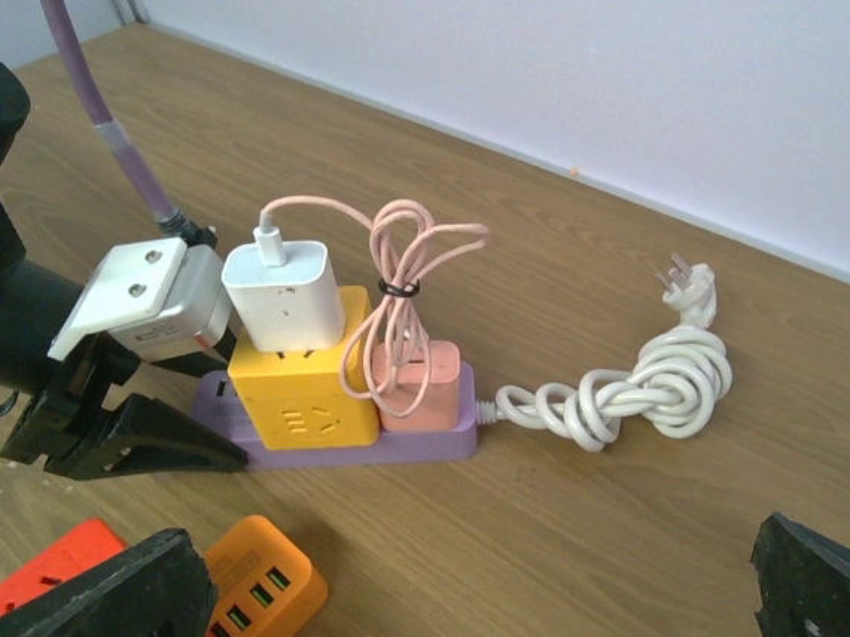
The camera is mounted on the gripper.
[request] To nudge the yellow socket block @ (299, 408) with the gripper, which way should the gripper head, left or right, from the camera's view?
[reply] left
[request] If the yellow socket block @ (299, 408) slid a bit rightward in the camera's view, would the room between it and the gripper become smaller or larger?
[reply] smaller
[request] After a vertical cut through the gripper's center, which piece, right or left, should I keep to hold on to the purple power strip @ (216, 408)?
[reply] left
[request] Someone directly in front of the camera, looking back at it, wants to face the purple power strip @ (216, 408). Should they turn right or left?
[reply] right
